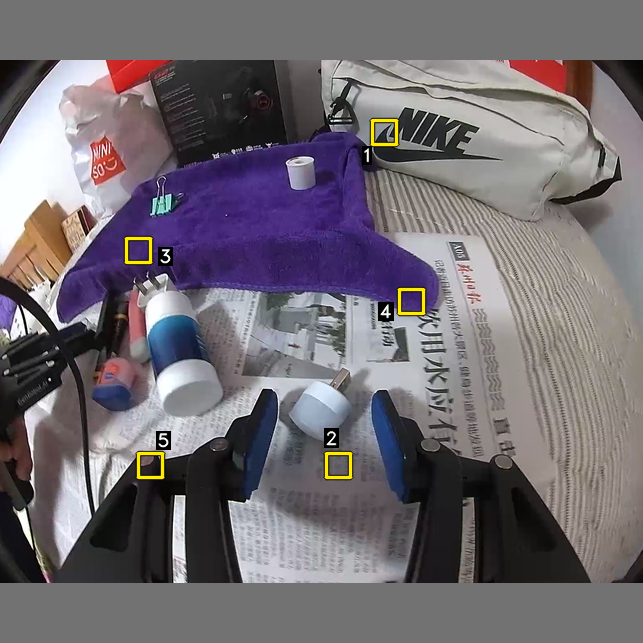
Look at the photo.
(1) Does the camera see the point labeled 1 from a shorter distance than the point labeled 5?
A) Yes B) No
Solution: B) No
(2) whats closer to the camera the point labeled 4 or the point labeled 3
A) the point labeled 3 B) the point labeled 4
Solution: B) the point labeled 4
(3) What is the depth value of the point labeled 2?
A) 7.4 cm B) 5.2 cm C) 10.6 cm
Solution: C) 10.6 cm
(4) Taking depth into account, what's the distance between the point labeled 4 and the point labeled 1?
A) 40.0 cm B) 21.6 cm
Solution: B) 21.6 cm
